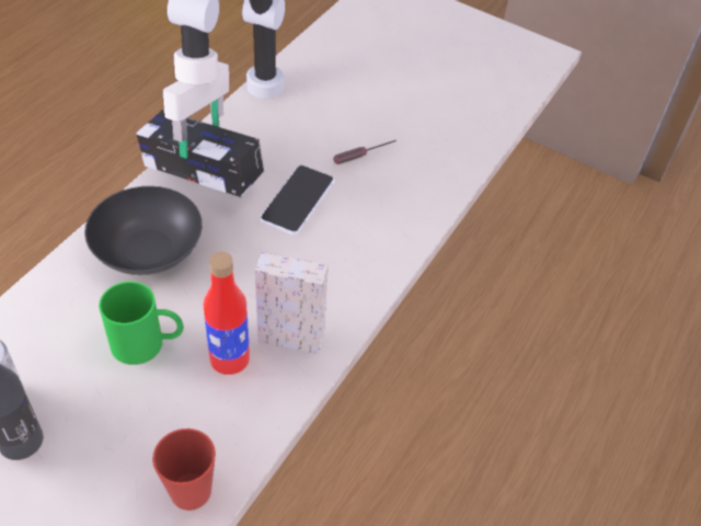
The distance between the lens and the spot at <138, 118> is 287 centimetres.
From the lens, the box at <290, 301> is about 125 centimetres away.
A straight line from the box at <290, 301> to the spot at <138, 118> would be 180 centimetres long.
